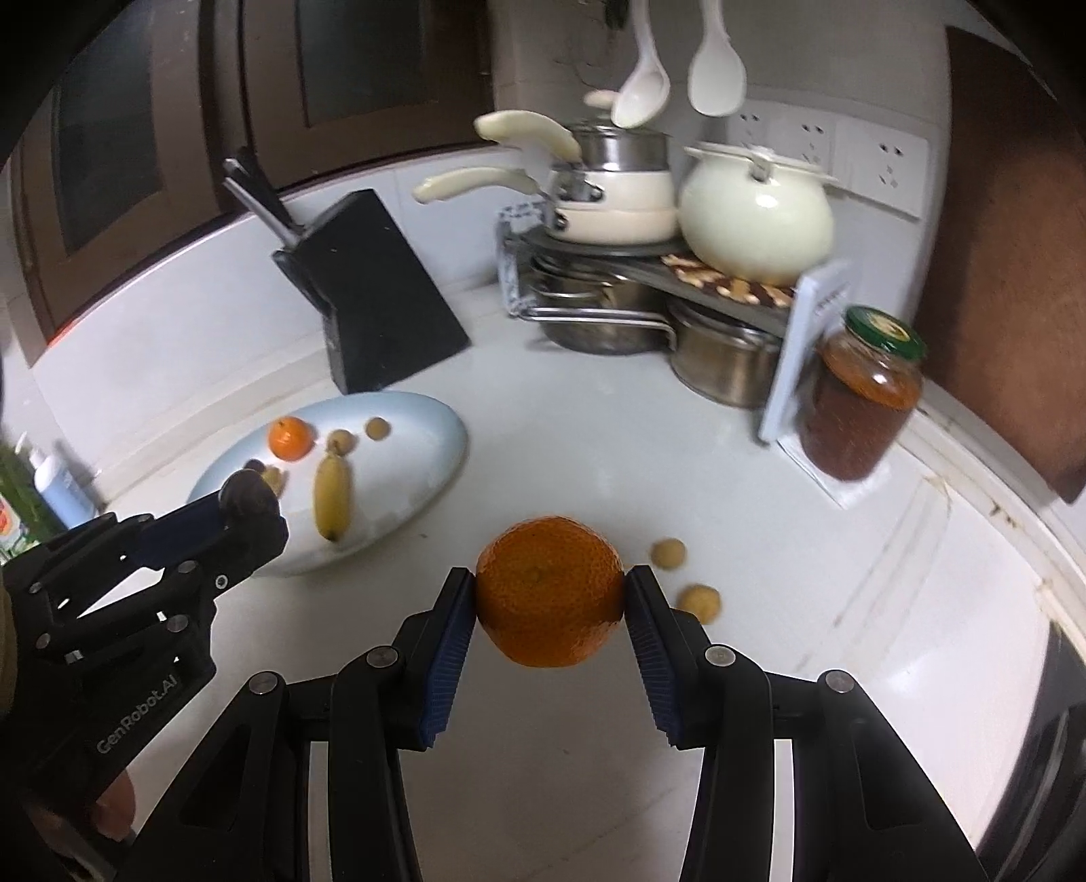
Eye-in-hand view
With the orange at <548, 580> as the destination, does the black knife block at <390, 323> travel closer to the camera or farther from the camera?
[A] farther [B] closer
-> B
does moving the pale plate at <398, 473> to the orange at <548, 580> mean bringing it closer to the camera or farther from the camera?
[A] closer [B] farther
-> A
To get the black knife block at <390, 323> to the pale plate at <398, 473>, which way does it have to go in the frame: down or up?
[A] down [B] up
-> A
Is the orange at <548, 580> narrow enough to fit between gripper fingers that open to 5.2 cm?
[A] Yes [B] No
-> A
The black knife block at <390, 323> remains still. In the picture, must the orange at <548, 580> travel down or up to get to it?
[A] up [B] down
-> A
